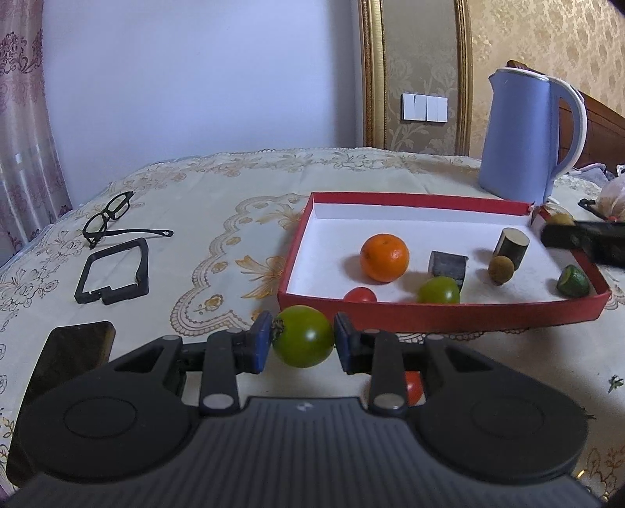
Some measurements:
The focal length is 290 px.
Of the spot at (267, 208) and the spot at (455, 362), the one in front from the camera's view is the spot at (455, 362).
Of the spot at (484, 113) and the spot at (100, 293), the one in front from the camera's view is the spot at (100, 293).
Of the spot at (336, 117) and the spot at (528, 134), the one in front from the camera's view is the spot at (528, 134).
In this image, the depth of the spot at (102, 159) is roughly 89.1cm.
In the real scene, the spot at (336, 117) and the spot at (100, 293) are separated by 90.2cm, point to point.
